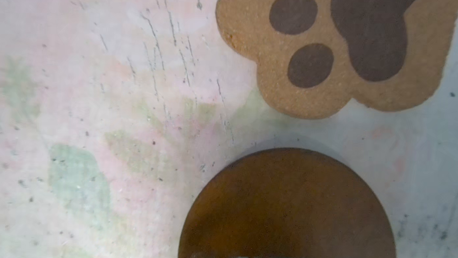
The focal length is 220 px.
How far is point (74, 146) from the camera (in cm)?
12.6
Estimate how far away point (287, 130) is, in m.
0.12
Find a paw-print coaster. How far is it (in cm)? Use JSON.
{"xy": [342, 20], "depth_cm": 11.6}
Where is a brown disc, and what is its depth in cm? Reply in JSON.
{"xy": [287, 215], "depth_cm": 10.7}
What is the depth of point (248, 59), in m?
0.12
